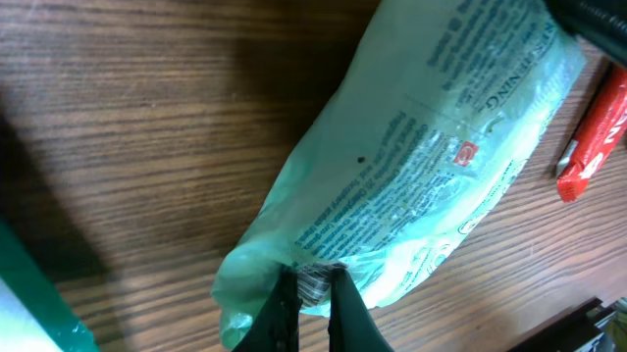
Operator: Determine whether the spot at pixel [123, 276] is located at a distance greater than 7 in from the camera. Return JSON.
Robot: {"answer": false}
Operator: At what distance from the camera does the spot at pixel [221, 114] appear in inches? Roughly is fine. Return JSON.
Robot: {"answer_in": 3}
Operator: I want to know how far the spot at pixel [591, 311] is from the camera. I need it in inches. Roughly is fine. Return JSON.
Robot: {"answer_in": 15}
